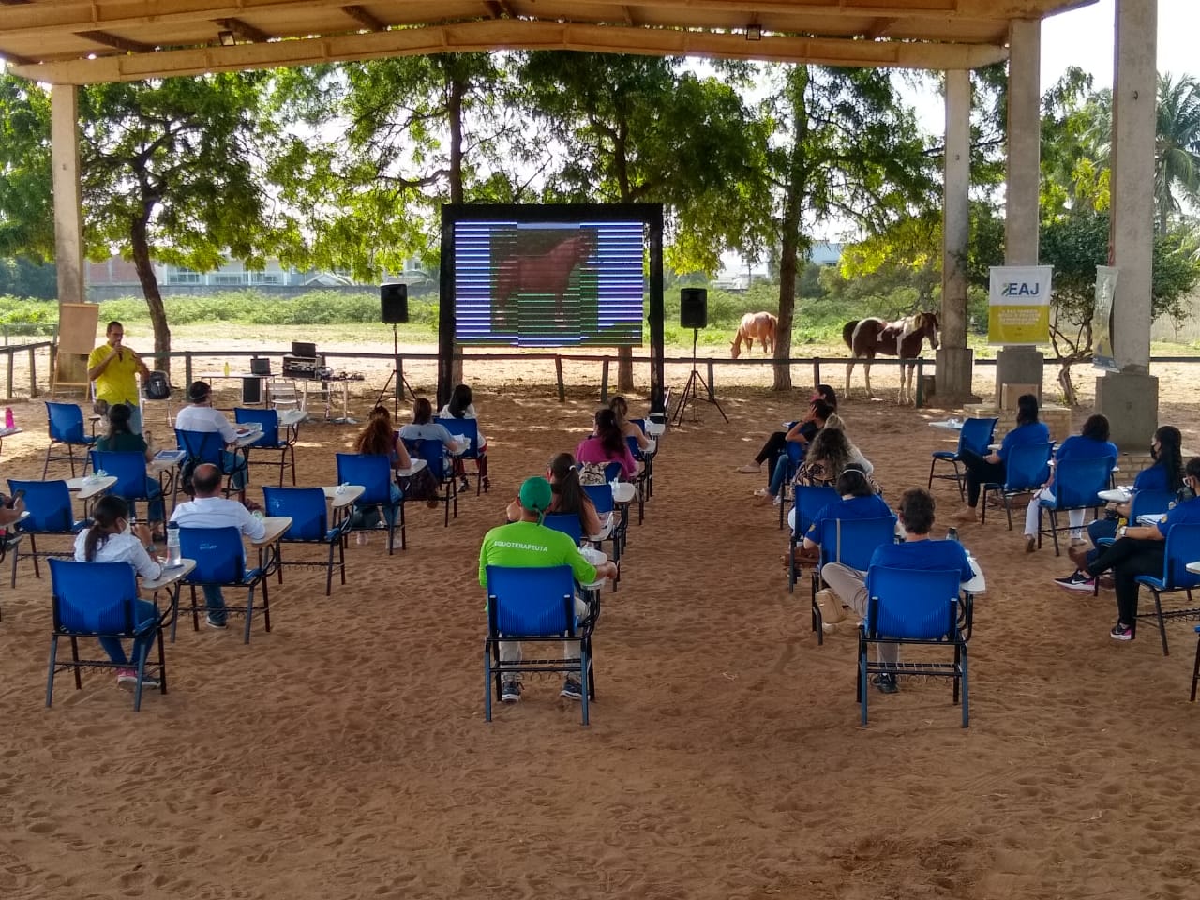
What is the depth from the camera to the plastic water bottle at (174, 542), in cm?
739.5
